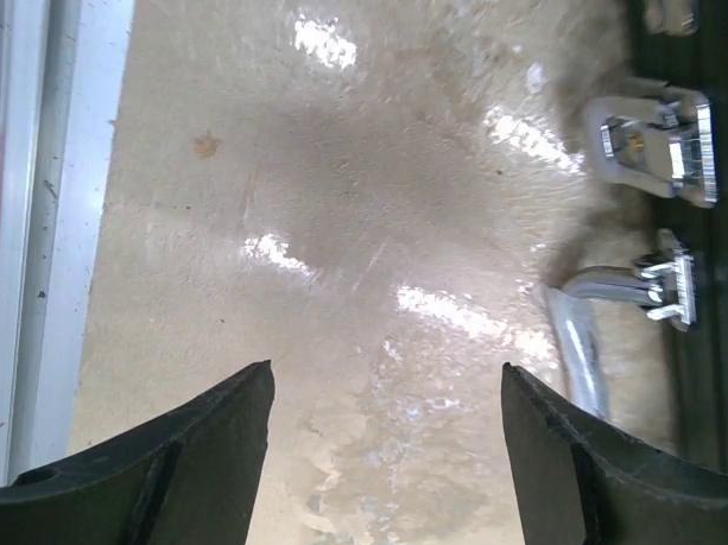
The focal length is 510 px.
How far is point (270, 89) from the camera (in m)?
0.15
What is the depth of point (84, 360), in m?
0.20
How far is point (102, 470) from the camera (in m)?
0.07
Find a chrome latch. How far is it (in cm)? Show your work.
Location: (649, 127)
Opposite edges: (642, 189), (669, 86)
Size in pixels = √((669 − 642)² + (189 − 86)²) = 106 px
Real size ≈ 2.7 cm
Depth = focal length × real size ÷ size in pixels = 510 × 2.7 ÷ 106 = 13.0 cm
